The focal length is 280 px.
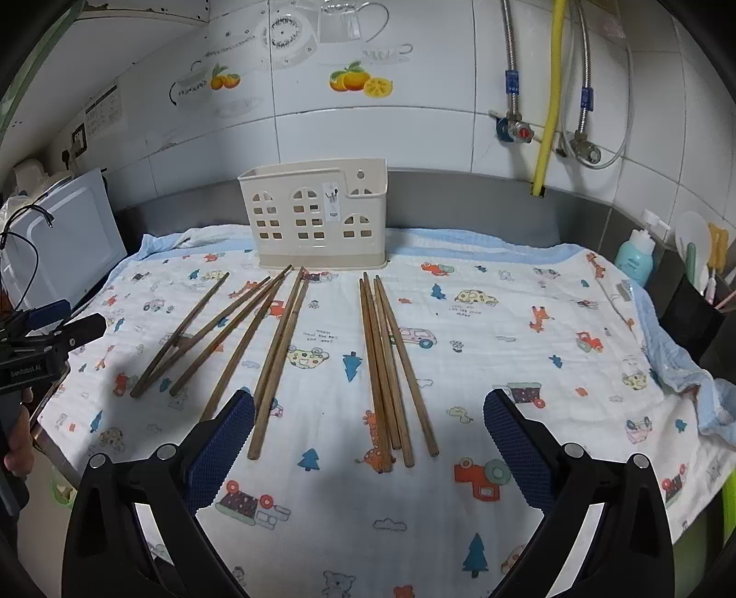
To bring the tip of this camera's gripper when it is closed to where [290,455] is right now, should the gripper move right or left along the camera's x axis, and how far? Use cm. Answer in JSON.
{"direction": "left", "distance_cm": 6.1}

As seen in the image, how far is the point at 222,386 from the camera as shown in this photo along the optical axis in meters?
0.240

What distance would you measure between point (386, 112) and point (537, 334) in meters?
0.391

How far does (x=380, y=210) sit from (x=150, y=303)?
377mm

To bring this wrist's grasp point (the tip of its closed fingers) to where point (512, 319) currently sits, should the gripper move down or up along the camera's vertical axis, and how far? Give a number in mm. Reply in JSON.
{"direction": "up", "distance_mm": 29}

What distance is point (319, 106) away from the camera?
14.53 inches

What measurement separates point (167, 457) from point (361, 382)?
196 mm

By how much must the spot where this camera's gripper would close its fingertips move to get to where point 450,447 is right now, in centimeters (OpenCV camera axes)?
(6.3, 6.7, 6.5)

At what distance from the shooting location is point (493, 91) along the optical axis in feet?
1.037

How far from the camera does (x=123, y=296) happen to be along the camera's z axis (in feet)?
1.234

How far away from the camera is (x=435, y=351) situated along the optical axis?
272mm

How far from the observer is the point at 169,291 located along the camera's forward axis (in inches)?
14.68

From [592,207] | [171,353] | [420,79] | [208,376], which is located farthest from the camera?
[592,207]

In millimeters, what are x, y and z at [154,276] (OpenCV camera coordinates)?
(-396, -69, 416)

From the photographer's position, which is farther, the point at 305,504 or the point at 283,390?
the point at 283,390

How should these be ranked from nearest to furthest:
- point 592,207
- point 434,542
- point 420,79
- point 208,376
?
point 434,542 → point 208,376 → point 420,79 → point 592,207

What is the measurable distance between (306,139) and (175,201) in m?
0.311

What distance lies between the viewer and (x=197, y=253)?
1.534ft

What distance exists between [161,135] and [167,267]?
11.70 inches

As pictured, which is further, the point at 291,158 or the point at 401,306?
the point at 291,158

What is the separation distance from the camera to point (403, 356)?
265mm

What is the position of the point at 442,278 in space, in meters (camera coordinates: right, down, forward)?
(0.100, -0.047, 0.368)

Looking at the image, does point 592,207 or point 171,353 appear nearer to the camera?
point 171,353

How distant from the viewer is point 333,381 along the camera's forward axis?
24.8 cm

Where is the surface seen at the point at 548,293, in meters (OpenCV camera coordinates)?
(0.250, -0.027, 0.335)

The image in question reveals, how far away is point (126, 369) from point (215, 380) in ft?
0.476

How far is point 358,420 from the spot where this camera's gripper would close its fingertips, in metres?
0.102
